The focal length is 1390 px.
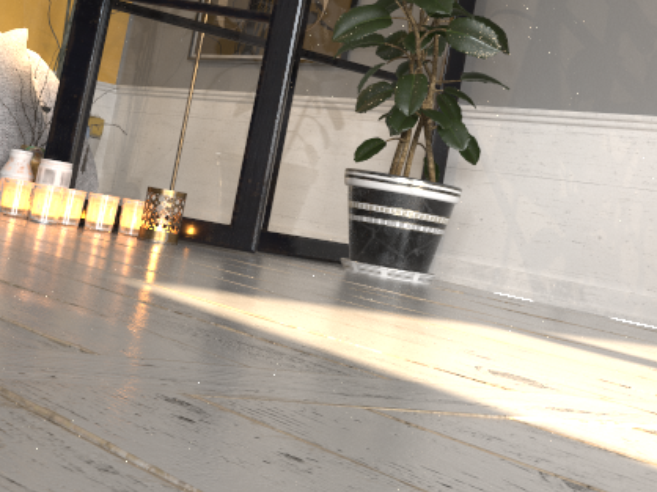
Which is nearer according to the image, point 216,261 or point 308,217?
point 216,261

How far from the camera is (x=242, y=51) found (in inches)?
154

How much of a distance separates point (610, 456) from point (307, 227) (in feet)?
11.2

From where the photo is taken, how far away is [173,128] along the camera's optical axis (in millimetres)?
3943

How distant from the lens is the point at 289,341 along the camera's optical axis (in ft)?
5.24

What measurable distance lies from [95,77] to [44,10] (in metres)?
2.88

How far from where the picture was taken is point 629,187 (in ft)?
13.3

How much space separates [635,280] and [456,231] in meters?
0.85

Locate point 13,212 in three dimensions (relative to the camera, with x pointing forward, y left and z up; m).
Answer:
(3.78, 0.82, 0.09)

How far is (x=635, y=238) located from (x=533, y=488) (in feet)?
10.5

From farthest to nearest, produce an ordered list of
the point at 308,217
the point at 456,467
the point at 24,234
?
the point at 308,217 > the point at 24,234 > the point at 456,467

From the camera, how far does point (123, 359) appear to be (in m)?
1.19

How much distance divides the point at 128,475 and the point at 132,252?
90.6 inches

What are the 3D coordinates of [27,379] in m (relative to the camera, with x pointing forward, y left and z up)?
(1.00, 0.20, -0.09)

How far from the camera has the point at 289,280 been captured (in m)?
2.95

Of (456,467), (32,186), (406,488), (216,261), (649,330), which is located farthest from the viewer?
(32,186)

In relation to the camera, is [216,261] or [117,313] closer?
[117,313]

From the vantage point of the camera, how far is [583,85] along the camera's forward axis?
4.26 meters

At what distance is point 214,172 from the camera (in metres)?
3.92

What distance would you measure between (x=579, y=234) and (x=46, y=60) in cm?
341

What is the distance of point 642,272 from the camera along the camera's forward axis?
396cm

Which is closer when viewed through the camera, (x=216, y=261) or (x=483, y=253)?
(x=216, y=261)

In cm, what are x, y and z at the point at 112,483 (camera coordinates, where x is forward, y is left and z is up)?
(72, 10, -11)
